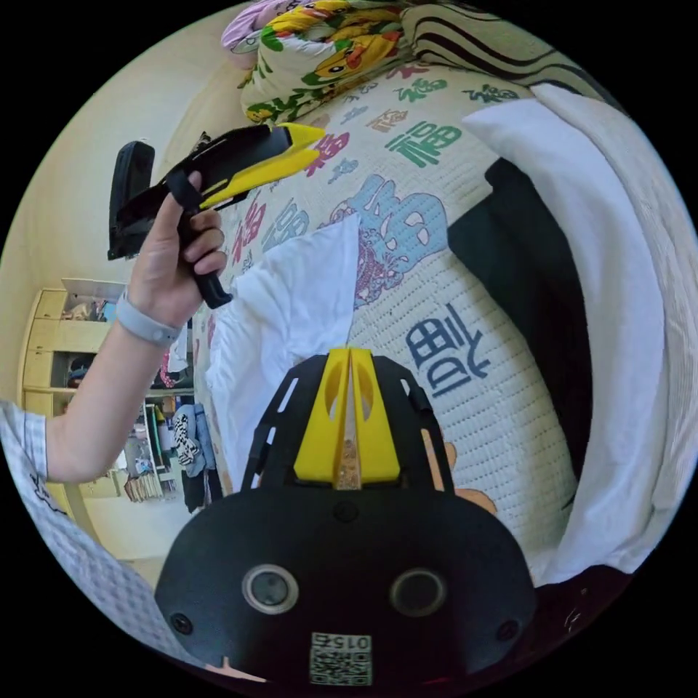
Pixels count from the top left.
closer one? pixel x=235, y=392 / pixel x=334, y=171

Pixel x=334, y=171

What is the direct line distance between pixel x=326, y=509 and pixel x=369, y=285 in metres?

0.182 m

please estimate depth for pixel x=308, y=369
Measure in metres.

0.099 m

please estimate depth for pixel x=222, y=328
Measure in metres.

0.444 m

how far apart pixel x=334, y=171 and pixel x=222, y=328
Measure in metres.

0.415 m

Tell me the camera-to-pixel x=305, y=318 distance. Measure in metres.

0.241 m

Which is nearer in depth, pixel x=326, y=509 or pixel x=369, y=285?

Pixel x=326, y=509

